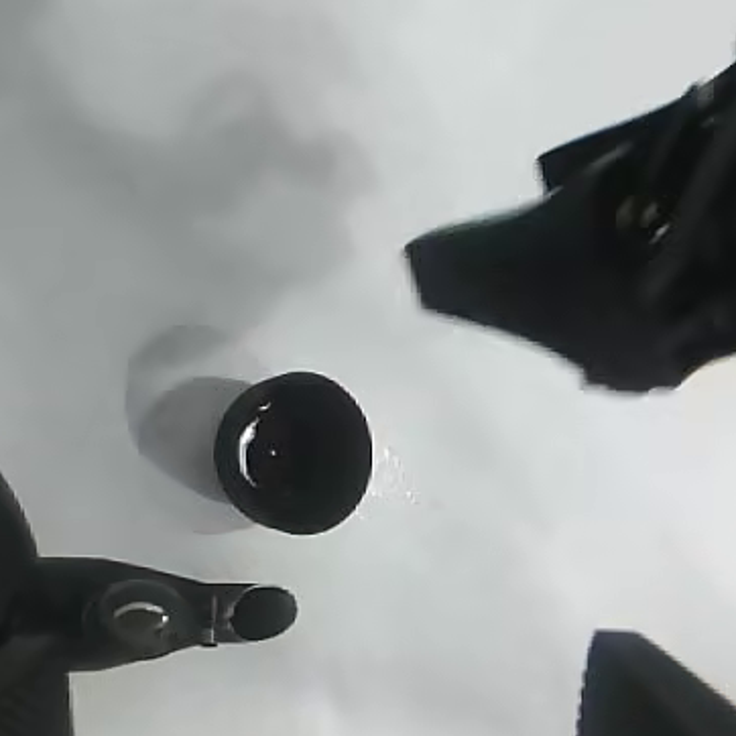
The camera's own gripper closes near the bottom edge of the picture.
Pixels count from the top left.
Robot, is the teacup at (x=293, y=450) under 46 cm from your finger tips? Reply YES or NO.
YES
